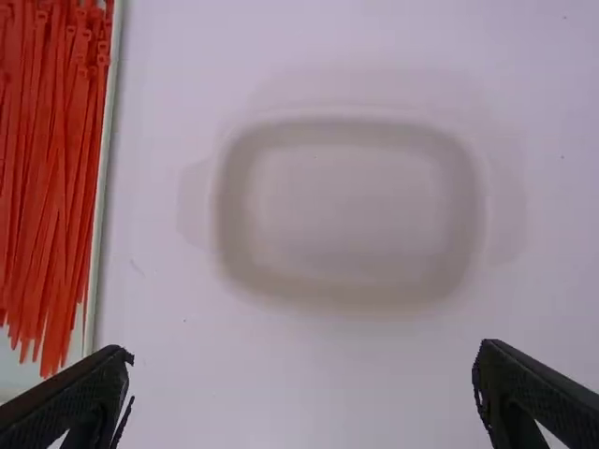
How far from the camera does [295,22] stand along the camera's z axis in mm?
297

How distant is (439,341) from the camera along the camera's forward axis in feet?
0.931

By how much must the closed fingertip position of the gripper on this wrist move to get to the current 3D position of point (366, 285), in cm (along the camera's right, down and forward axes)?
(5.1, 1.0, 19.3)

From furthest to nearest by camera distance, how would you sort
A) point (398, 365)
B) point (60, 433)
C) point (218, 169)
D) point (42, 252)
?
1. point (42, 252)
2. point (398, 365)
3. point (218, 169)
4. point (60, 433)

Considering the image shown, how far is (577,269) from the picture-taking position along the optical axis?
0.895ft

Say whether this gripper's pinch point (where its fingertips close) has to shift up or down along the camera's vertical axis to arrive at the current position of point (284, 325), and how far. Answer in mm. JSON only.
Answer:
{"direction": "down", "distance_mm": 43}

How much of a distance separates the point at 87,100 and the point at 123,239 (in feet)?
0.392

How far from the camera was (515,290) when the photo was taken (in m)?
0.277

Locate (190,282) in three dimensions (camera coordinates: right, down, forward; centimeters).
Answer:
(-9.2, 4.5, 30.5)

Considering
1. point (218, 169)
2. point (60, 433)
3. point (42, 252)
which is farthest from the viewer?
point (42, 252)

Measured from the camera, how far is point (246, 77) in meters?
0.301

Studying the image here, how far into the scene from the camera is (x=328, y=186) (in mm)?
291

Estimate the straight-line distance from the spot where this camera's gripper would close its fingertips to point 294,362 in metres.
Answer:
0.214

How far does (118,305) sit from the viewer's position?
1.022 feet

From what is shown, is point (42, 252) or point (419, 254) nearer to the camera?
point (419, 254)

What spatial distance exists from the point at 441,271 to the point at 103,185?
282 millimetres

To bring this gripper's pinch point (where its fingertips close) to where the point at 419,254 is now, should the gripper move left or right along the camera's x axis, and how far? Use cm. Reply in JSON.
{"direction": "right", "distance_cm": 9.1}

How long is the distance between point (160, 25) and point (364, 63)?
17.5 centimetres

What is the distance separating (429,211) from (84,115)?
0.292 meters

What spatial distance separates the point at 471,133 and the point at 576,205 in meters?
0.095

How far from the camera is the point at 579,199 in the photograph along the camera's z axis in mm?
273

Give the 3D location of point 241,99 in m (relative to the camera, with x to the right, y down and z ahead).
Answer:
(-0.048, -0.106, 0.301)

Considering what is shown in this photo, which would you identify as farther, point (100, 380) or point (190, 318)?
point (190, 318)

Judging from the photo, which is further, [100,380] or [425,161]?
[425,161]

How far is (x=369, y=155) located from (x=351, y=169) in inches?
0.69

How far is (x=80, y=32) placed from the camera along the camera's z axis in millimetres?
300

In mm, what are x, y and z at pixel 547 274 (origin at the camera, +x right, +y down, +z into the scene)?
(187, 35, 275)
